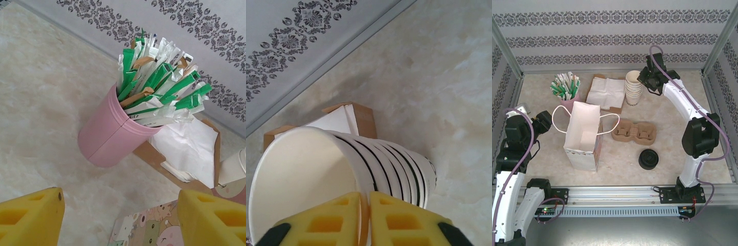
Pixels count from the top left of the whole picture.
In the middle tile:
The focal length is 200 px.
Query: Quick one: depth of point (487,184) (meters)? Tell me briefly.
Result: About 0.24 metres.
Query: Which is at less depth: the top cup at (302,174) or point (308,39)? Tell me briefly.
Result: That would be the top cup at (302,174).
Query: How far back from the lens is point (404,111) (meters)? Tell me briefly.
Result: Depth: 0.30 metres.
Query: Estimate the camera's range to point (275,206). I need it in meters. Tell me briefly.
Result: Roughly 0.13 metres from the viewpoint.
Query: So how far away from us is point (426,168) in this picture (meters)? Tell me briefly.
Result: 0.22 metres, roughly.
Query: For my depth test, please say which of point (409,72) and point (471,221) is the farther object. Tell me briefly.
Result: Point (409,72) lies farther out.
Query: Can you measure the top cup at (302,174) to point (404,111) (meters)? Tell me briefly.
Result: approx 0.19 metres
